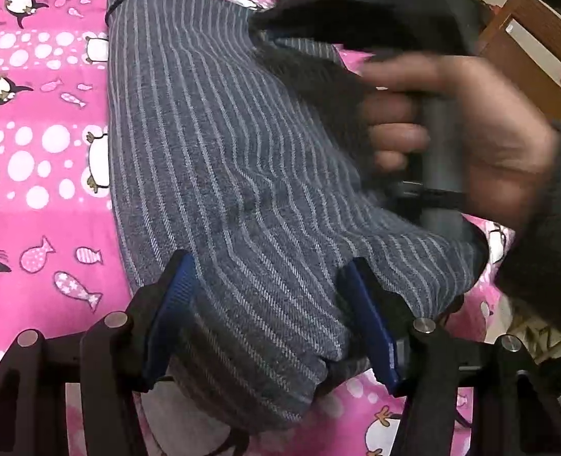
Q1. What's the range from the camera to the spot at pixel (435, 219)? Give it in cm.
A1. 16.1

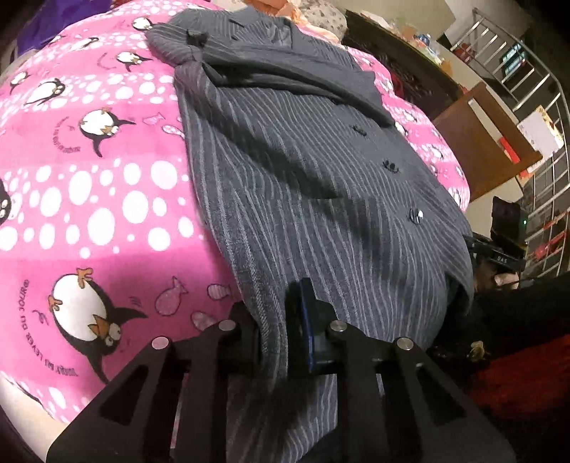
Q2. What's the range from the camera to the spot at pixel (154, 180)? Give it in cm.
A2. 11.8

